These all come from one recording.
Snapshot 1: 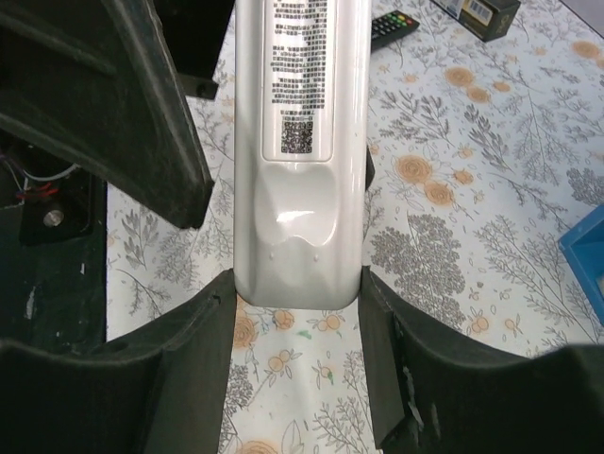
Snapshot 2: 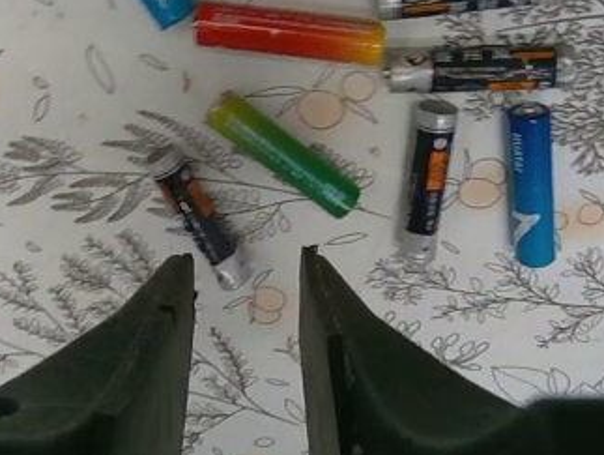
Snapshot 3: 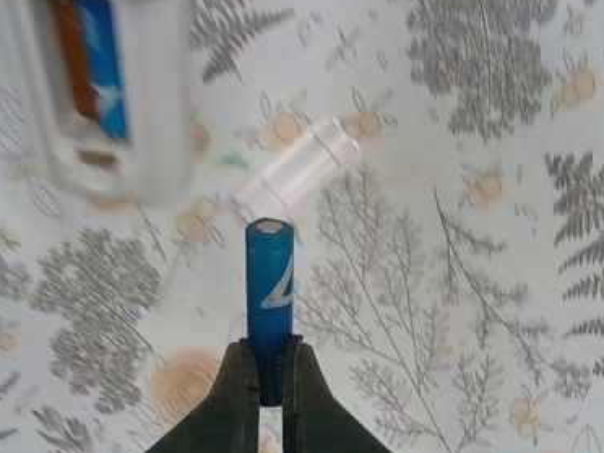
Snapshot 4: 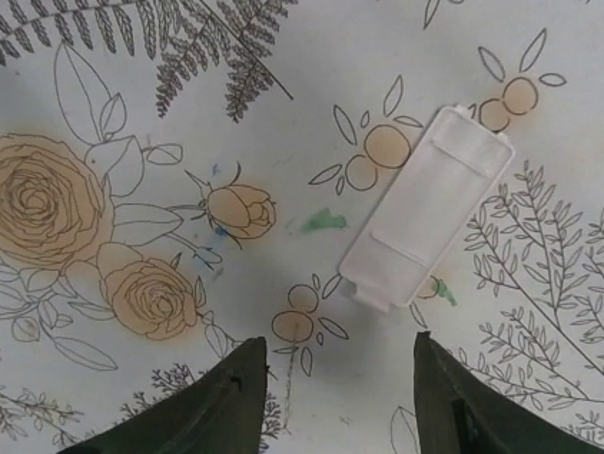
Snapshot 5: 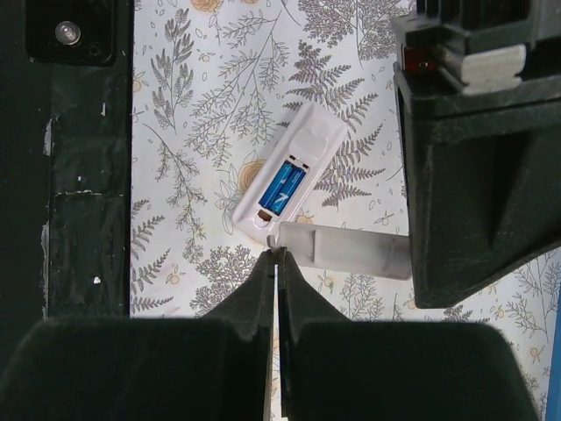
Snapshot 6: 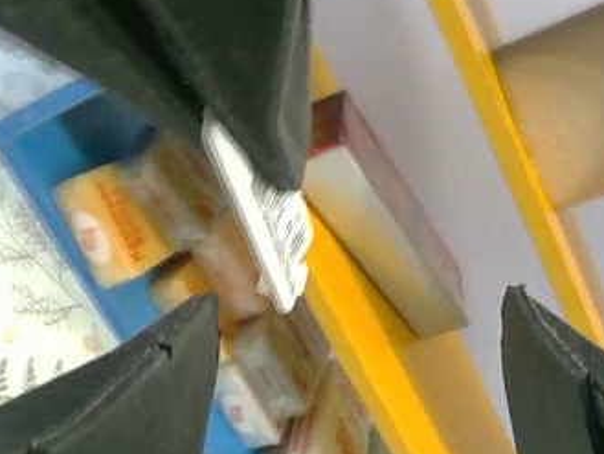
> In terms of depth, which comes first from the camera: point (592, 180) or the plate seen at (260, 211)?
Of point (592, 180) and the plate seen at (260, 211), the lower depth value goes to the plate seen at (260, 211).
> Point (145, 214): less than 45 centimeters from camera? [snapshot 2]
yep
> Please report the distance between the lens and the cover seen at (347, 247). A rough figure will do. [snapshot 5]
The depth of the cover seen at (347, 247) is 14 centimeters.
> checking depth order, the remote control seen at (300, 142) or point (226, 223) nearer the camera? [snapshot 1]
Comparing how far the remote control seen at (300, 142) and point (226, 223) are from the camera, the nearer is the remote control seen at (300, 142).
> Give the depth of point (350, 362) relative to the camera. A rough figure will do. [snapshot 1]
The camera is separated from point (350, 362) by 31 centimeters.
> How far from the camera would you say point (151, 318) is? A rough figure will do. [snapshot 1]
In camera coordinates, point (151, 318) has a depth of 33 centimeters.
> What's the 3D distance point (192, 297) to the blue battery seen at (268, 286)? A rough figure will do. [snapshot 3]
Point (192, 297) and the blue battery seen at (268, 286) sit about 16 centimeters from each other.
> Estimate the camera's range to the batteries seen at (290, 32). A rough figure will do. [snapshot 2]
The distance from the camera to the batteries seen at (290, 32) is 16 centimeters.
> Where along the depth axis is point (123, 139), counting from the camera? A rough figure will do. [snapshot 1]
The estimated depth of point (123, 139) from the camera is 8 centimeters.
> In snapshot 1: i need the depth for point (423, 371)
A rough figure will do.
The estimated depth of point (423, 371) from the camera is 7 centimeters.
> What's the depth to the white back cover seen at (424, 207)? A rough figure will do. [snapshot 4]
The distance between the lens and the white back cover seen at (424, 207) is 16 centimeters.
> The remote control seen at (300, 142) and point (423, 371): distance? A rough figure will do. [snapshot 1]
The direct distance between the remote control seen at (300, 142) and point (423, 371) works out to 9 centimeters.
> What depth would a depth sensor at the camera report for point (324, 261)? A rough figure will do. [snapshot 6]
From the lens, point (324, 261) is about 43 centimeters away.
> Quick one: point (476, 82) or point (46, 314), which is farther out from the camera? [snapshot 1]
Comparing point (46, 314) with point (476, 82), the object at greater depth is point (476, 82).
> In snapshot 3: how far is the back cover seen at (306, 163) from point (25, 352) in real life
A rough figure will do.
The estimated distance from the back cover seen at (306, 163) to point (25, 352) is 16 centimeters.
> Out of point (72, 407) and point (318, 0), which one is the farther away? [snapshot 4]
Of point (72, 407) and point (318, 0), the one sitting further away is point (72, 407).
